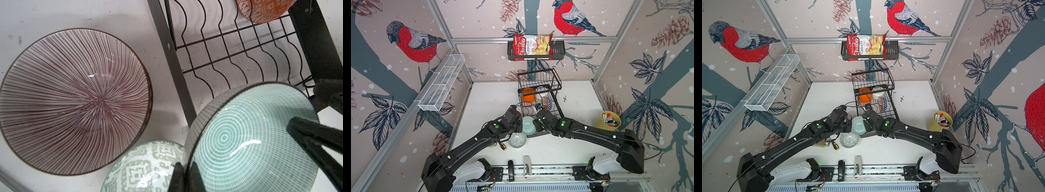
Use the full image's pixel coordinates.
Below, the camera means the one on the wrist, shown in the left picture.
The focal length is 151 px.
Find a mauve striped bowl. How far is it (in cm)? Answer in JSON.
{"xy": [73, 100], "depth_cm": 16.2}
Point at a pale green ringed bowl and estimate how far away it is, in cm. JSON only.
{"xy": [250, 149], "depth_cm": 14.7}
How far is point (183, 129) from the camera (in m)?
0.24
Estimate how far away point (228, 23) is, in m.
0.28
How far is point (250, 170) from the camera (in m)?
0.14
